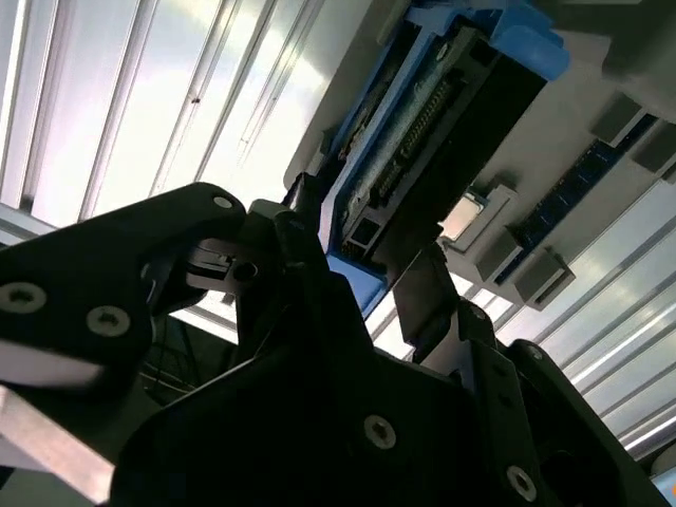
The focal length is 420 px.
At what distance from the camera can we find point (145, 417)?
0.219ft

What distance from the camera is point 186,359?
1429 mm

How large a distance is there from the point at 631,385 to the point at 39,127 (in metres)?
0.511

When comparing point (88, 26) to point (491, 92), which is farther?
point (88, 26)

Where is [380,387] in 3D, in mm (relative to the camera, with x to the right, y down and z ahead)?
(8, 25, 75)

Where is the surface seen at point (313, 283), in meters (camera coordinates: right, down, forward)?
(-0.005, 0.007, 0.094)

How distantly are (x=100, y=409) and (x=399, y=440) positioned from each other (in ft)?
0.155

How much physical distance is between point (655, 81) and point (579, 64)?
146 millimetres

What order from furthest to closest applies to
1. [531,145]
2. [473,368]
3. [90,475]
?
[531,145]
[473,368]
[90,475]

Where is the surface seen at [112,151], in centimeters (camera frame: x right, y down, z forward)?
(-14.9, -6.6, 27.6)

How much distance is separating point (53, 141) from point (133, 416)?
0.277m

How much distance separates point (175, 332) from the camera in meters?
1.311

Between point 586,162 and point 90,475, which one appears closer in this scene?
point 90,475

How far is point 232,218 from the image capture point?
10.6cm

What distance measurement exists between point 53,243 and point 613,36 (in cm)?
15.1

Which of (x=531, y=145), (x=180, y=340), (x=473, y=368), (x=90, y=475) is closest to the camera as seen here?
(x=90, y=475)

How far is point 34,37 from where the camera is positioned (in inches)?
9.46

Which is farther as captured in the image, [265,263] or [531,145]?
[531,145]

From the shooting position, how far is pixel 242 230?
0.109 metres

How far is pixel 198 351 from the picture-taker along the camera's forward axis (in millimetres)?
1399

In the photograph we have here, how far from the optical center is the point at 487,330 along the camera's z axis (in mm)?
119

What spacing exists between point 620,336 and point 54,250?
39.8cm

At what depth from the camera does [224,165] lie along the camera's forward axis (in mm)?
278
